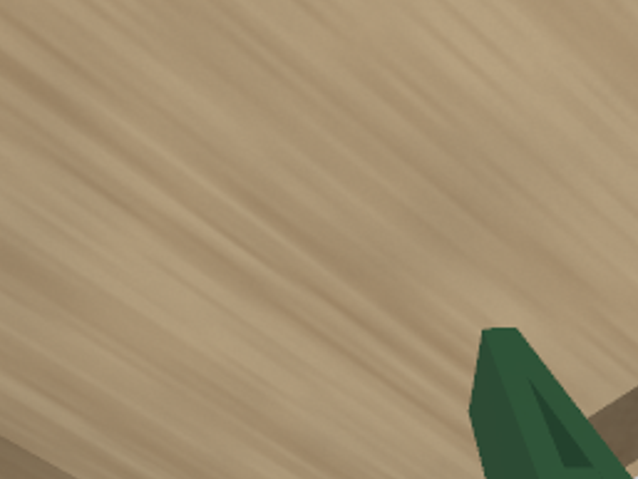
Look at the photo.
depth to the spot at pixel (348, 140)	210 millimetres
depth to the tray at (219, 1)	188 millimetres
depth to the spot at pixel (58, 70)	194 millimetres
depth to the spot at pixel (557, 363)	252 millimetres
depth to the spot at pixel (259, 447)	262 millimetres
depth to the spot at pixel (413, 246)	228 millimetres
